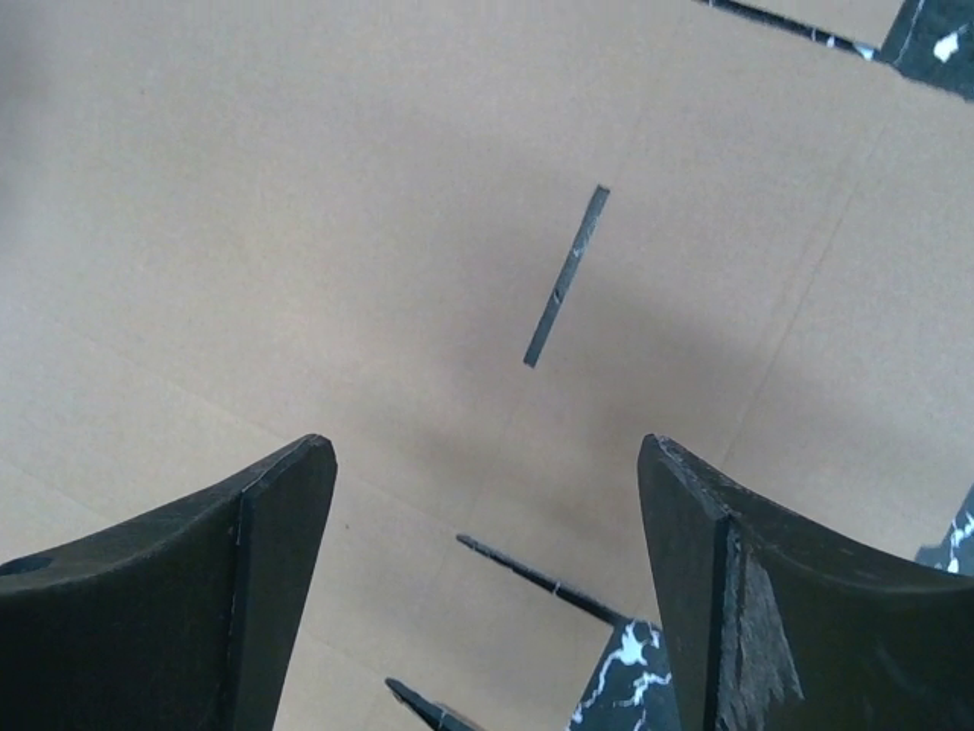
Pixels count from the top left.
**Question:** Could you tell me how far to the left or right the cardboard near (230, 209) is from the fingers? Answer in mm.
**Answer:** Roughly 90 millimetres to the left for the cardboard near (230, 209).

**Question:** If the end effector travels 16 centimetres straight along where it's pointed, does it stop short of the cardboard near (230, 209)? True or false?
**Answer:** false

